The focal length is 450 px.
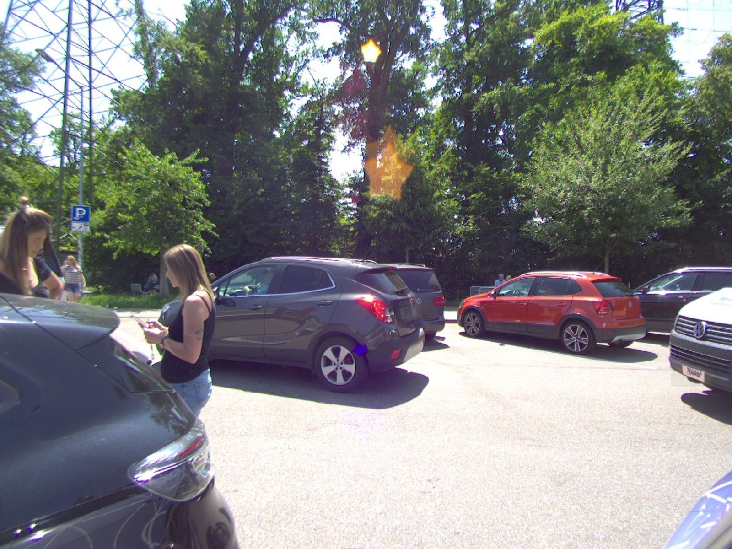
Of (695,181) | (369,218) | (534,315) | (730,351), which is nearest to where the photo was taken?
(730,351)

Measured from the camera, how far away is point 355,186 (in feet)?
92.8

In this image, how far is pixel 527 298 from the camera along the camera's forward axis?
9.27m

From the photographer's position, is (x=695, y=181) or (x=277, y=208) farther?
(x=277, y=208)

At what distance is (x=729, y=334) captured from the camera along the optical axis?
15.7ft

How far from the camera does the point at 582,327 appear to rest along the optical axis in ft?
27.3

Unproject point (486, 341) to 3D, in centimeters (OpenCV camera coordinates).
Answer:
(251, 136, 959)

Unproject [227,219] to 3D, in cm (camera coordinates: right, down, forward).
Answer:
(-806, -309, 2624)

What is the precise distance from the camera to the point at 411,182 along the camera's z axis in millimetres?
18338

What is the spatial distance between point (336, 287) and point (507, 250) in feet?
77.5

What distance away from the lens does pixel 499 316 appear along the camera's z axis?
983cm

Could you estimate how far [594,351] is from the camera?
27.7ft

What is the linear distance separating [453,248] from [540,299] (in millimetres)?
16234

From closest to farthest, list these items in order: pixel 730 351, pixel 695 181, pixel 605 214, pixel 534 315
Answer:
1. pixel 730 351
2. pixel 534 315
3. pixel 605 214
4. pixel 695 181

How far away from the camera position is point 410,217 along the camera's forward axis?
62.8 ft

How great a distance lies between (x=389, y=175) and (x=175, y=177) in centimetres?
850

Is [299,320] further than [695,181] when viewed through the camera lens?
No

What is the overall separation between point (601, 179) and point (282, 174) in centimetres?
1826

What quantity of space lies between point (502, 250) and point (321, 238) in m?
10.4

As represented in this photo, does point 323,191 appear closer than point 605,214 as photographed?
No

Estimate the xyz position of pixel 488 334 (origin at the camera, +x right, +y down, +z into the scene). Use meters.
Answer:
(2.86, 1.34, 10.69)

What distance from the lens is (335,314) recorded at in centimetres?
562

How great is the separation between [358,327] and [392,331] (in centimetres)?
41
